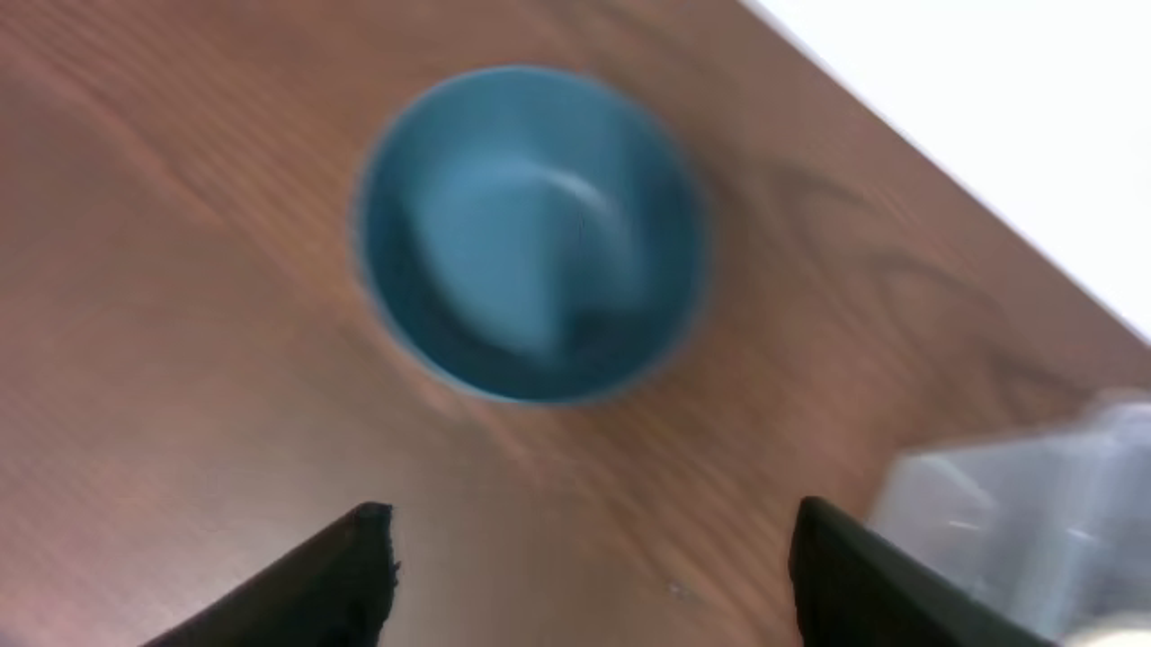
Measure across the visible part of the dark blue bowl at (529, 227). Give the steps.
Actual size ≈ 16.9 cm
Edges: (356, 234), (702, 234)
Size in the image = 702 - 356 = 346 px
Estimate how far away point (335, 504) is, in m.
0.29
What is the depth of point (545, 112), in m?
0.32
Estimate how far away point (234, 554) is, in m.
0.28
